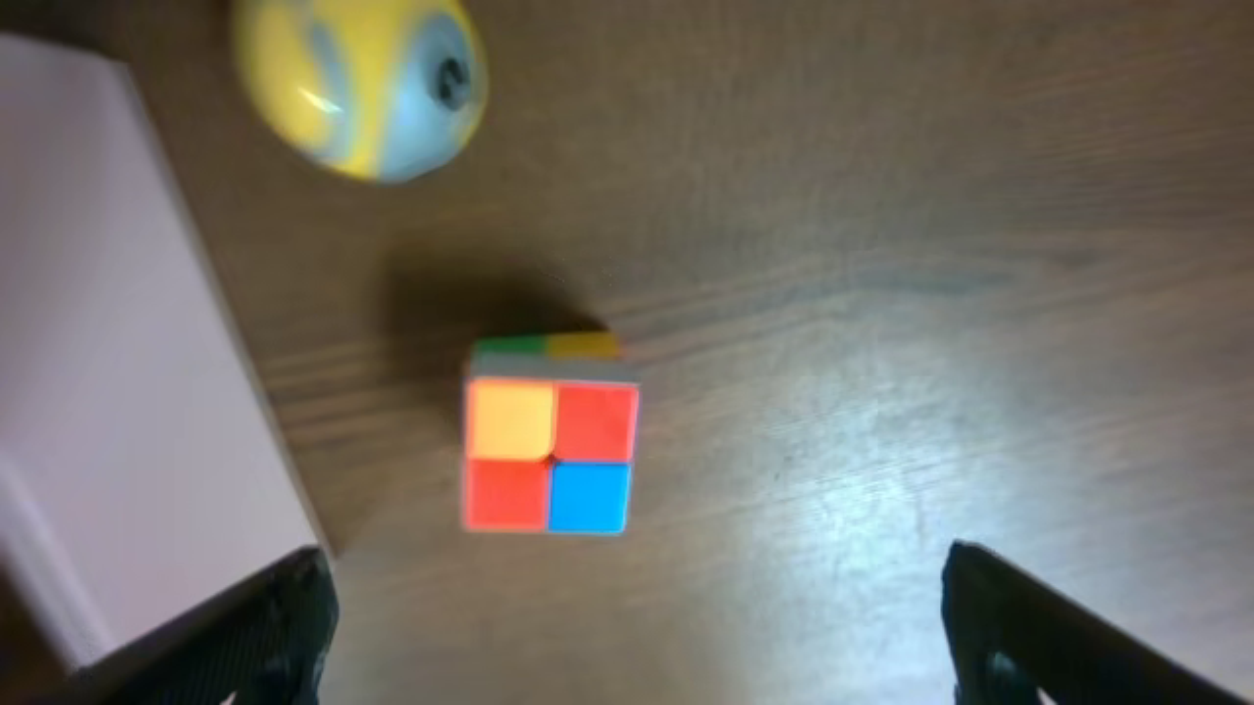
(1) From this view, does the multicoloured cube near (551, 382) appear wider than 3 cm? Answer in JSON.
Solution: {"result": true}
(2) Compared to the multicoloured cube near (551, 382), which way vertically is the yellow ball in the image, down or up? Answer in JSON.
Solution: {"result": "up"}
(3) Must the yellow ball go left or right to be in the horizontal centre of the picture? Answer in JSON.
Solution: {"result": "right"}
